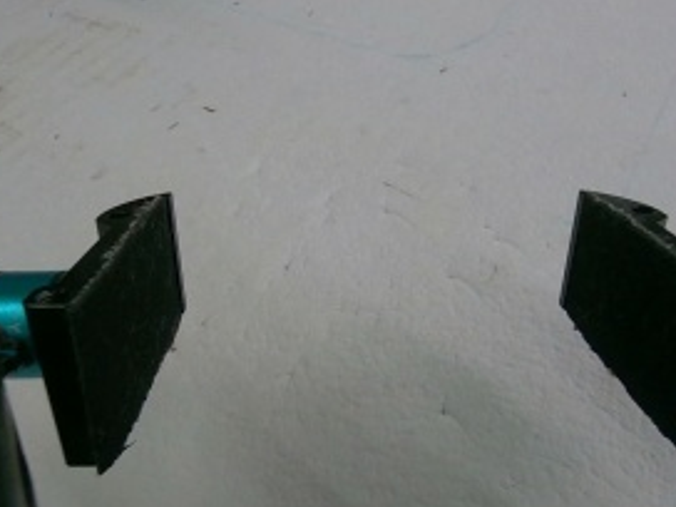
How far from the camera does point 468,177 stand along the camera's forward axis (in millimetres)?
172

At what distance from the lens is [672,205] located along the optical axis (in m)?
0.161

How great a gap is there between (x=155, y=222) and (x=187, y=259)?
0.062 metres

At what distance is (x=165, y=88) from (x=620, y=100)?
0.169 meters

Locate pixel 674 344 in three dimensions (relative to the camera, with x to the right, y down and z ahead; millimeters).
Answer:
(49, 13, 80)

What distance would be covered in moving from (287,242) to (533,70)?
4.67 inches

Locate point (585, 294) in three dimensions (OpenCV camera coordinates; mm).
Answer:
(46, 8, 102)

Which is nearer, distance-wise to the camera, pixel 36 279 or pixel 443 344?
pixel 36 279

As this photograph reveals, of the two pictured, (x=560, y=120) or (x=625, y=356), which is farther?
(x=560, y=120)

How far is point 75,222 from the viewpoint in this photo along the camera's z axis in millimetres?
170

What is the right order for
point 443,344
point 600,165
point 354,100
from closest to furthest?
point 443,344 → point 600,165 → point 354,100

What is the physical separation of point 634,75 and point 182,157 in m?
0.167

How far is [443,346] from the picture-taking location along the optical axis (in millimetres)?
137

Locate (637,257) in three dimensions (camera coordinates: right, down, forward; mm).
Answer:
(48, 1, 87)

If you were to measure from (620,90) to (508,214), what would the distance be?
77 millimetres

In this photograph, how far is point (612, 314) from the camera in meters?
0.094

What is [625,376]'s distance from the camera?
9.0 centimetres

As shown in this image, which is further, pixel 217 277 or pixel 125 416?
pixel 217 277

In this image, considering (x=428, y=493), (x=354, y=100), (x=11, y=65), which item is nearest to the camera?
(x=428, y=493)

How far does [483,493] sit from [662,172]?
0.117 m

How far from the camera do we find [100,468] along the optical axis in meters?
0.074

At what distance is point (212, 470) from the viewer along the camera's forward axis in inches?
4.77

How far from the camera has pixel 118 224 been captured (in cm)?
9.2
